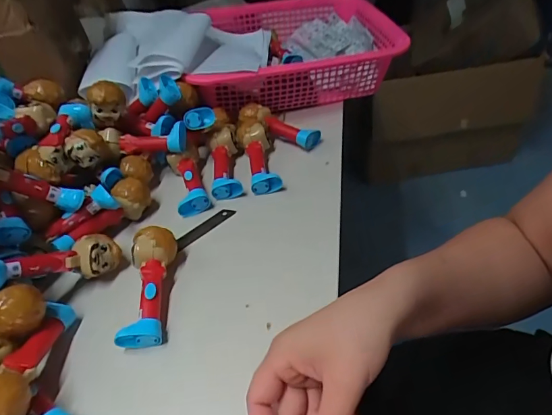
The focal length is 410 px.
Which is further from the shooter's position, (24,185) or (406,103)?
(406,103)

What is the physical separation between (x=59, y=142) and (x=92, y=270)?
0.160 metres

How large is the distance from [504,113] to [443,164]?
0.934ft

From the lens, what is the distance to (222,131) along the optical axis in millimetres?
565

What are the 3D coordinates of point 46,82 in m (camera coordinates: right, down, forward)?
(-0.293, -0.160, 0.527)

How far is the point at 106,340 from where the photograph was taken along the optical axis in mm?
379

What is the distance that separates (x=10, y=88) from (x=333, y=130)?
17.34 inches

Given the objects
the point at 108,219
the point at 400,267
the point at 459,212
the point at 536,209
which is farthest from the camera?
the point at 459,212

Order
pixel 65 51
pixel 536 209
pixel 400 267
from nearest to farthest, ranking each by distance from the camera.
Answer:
pixel 400 267, pixel 536 209, pixel 65 51

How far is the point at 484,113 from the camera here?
5.069 feet

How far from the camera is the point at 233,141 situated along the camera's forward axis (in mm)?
561

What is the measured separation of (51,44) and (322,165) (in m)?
0.402

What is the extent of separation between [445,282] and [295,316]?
257mm

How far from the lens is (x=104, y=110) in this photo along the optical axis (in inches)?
19.88

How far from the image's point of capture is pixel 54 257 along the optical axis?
1.276ft

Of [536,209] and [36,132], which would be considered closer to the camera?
[536,209]

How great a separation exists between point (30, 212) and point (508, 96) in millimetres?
1636

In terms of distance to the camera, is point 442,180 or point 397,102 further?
point 442,180

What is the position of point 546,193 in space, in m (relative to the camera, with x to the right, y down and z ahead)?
(0.241, -0.012, 0.368)

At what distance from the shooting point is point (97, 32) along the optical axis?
28.61 inches

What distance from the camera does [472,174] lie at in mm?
1719

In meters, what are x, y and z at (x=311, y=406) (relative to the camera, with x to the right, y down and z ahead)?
(0.026, 0.144, 0.300)

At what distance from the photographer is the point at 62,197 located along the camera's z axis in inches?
17.02
